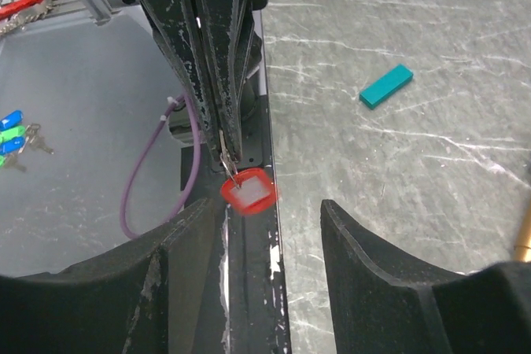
> How far into the scene is the red plastic key tag near column 252, row 181, counting from the camera?
Options: 15.5 centimetres | 8.0 centimetres
15.5 centimetres
